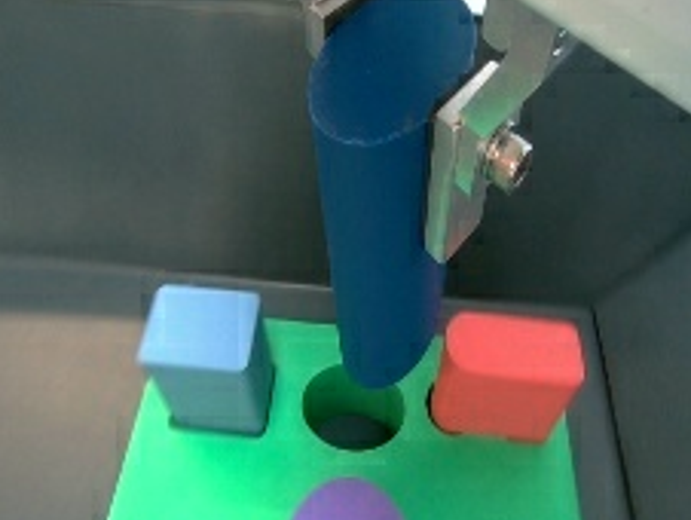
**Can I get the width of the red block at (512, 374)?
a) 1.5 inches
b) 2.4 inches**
b

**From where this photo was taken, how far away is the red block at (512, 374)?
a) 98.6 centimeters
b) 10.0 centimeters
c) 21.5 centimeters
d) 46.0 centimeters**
c

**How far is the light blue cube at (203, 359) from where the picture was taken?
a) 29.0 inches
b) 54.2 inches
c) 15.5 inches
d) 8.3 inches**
d

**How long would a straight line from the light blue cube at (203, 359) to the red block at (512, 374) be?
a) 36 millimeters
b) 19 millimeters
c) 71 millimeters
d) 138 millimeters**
d

